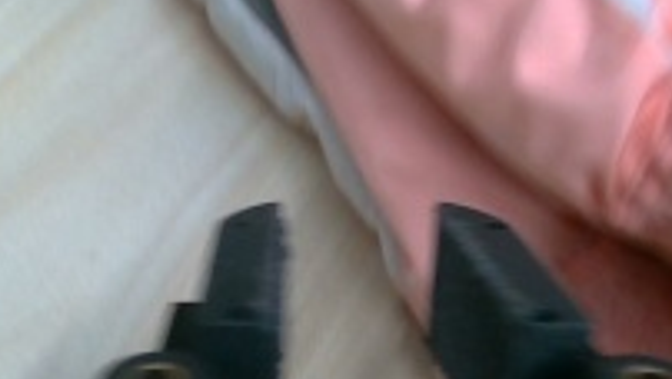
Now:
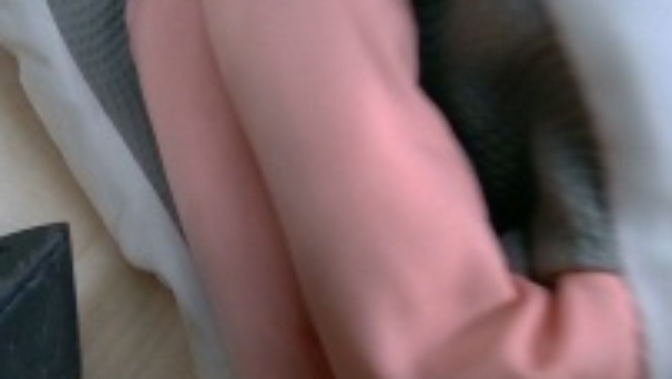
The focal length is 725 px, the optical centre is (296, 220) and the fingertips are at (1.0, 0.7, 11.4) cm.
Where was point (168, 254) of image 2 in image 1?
[305, 96]
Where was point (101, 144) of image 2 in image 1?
[257, 39]
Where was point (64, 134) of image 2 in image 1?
[236, 44]
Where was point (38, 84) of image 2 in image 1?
[218, 17]
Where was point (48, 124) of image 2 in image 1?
[226, 40]
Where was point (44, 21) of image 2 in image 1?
out of view
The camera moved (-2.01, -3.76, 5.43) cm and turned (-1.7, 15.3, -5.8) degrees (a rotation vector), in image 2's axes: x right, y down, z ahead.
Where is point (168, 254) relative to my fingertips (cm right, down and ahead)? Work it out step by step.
Same point in image 1: (305, 96)
Lens distortion: small
Without the rotation = (305, 96) rotated by (1.7, -15.3, 5.8) degrees = (121, 61)
Shift in y = 61 - 254 = -193 px
Pixels from centre = 61 - 220 = -159 px
Depth = (focal length * move down - pixels from centre * move ahead) / shift = (725 * (-3.76) - (-159) * 5.43) / (-193) = (-2726 - (-863.37)) / (-193) = -1862.63 / (-193) = 9.7 cm
Right of the camera = (x - centre x) * depth / focal length = (168 - 296) * 9.7 / 725 = -1.7 cm
Down from the camera = (y - centre y) * depth / focal length = (254 - 220) * 9.7 / 725 = 0.5 cm
Offset = (right, down, depth) - fingertips = (-1.7, 0.5, 9.7) - (1.0, 0.7, 11.4) = (-2.7, -0.2, -1.7) cm
Between the fingers? maybe
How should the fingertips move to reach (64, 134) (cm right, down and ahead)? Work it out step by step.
Same point in image 1: (236, 44)
Lens distortion: small
Without the rotation = (236, 44) rotated by (1.7, -15.3, 5.8) degrees = (52, -6)
Shift in y = -6 - 134 = -140 px
Pixels from centre = -6 - 220 = -226 px
Depth = (focal length * move down - pixels from centre * move ahead) / shift = (725 * (-3.76) - (-226) * 5.43) / (-140) = (-2726 - (-1227.18)) / (-140) = -1498.82 / (-140) = 10.7 cm
Right of the camera = (x - centre x) * depth / focal length = (64 - 296) * 10.7 / 725 = -3.4 cm
Down from the camera = (y - centre y) * depth / focal length = (134 - 220) * 10.7 / 725 = -1.3 cm
Offset = (right, down, depth) - fingertips = (-3.4, -1.3, 10.7) - (1.0, 0.7, 11.4) = (-4.4, -2.0, -0.7) cm
Between the fingers? no
